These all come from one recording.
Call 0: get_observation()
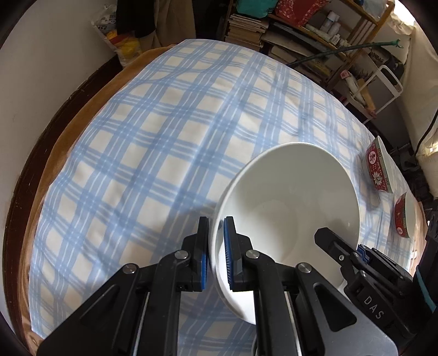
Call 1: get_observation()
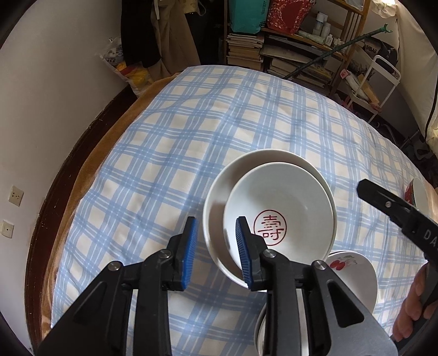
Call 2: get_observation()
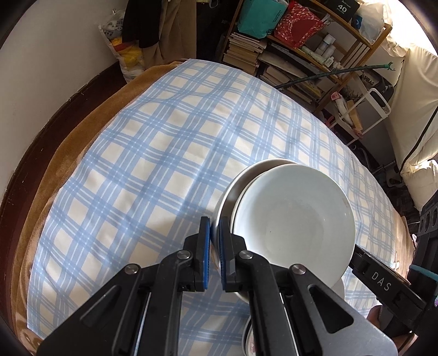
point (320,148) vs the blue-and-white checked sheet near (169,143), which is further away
The more distant is point (320,148).
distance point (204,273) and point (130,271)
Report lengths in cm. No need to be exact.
Close to 3 cm.
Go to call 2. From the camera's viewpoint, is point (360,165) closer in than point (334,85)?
Yes
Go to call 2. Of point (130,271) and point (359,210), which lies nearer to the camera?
Point (130,271).
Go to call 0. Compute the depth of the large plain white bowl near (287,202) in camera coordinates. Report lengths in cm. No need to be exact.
Roughly 15 cm.
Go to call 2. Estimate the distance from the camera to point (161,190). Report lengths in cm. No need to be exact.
20 cm or so.
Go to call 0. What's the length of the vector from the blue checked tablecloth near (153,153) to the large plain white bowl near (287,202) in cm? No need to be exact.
Somewhere around 15 cm.
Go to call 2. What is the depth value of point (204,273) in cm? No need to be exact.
Roughly 7 cm.
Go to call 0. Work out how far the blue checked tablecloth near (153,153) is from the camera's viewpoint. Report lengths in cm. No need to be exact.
Roughly 18 cm from the viewpoint.
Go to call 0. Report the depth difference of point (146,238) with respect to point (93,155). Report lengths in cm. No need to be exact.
That's about -2 cm.
